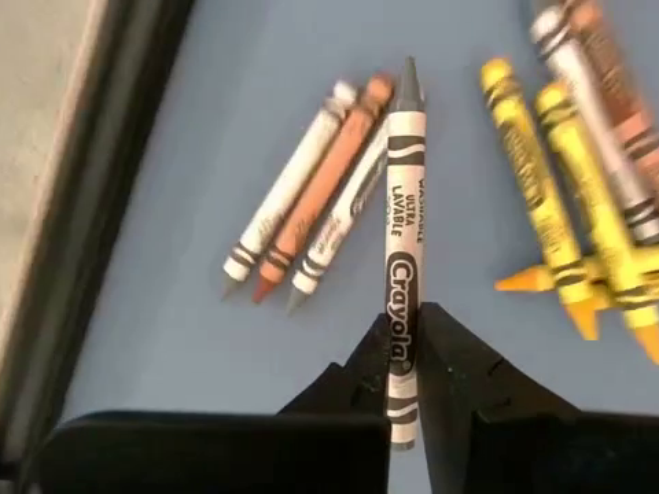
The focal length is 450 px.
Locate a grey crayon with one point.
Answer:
[404, 233]

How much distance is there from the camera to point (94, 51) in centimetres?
15.2

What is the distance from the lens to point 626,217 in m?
0.135

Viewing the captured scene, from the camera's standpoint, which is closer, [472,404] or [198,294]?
[472,404]

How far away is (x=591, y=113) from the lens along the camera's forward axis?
133 millimetres

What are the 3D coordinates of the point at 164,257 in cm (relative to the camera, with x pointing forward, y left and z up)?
(17.3, 6.4, -0.4)

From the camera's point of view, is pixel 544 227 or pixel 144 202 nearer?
pixel 544 227

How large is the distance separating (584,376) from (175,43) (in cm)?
18.5

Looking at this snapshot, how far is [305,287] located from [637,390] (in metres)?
0.118

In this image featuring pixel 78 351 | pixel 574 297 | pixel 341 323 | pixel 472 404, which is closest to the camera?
pixel 472 404

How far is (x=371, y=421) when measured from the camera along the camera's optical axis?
36mm

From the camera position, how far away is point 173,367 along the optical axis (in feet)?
0.577

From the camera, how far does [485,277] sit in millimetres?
151

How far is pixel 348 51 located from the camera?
152 mm

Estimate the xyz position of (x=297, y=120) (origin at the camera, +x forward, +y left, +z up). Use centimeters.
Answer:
(15.8, 1.1, 4.5)

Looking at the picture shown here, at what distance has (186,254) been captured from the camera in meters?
0.171

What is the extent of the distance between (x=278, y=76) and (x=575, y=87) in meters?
0.097

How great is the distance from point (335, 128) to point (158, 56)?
6.8cm
